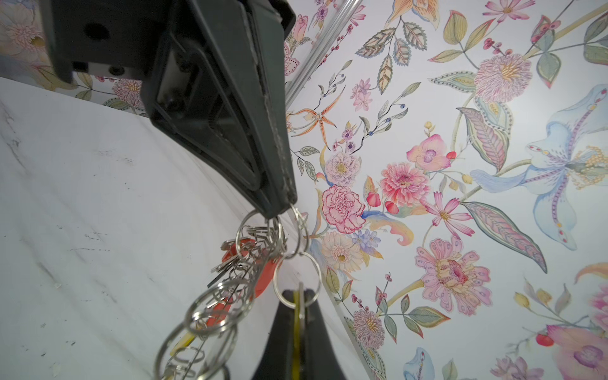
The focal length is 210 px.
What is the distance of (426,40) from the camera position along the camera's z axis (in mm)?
558

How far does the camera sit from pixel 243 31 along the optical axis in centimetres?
8.2

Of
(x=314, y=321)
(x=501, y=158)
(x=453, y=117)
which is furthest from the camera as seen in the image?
(x=453, y=117)

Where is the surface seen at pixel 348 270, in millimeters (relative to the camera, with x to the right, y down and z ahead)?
(157, 256, 640)

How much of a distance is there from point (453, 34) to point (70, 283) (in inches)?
34.38

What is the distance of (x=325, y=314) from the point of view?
0.557 meters

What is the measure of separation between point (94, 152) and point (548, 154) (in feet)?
2.955

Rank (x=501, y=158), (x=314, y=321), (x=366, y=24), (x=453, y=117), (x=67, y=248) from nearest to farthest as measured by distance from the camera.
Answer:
1. (x=314, y=321)
2. (x=67, y=248)
3. (x=501, y=158)
4. (x=453, y=117)
5. (x=366, y=24)

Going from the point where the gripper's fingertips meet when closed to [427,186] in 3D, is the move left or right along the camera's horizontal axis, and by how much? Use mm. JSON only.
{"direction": "right", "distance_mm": 329}

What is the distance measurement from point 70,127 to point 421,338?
2.957 feet

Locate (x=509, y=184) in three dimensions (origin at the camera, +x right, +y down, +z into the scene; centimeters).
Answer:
(43.8, 1.0, 43.6)

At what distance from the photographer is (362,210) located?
63.5 cm

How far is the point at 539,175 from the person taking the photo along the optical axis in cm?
41.0

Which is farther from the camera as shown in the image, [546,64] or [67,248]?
[546,64]

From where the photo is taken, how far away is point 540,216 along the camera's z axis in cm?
40.4

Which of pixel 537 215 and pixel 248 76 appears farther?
pixel 537 215

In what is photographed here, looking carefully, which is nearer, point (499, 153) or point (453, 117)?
point (499, 153)

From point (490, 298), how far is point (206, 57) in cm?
62.8

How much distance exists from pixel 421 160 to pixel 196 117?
1.884 feet

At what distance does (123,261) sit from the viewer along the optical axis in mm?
352

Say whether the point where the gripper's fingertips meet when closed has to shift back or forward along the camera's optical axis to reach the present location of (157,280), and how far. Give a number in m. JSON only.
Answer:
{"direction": "forward", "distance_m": 0.271}

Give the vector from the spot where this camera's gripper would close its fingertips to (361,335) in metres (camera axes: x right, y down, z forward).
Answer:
(0.184, 0.356, 0.497)

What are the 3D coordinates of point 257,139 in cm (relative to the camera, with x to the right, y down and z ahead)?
(-1.5, -1.4, 8.2)

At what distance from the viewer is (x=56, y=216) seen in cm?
33.5

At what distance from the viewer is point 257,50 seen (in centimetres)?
8.6

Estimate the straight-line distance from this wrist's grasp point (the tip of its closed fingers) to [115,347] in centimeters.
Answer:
34.7

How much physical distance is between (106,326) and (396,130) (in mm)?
693
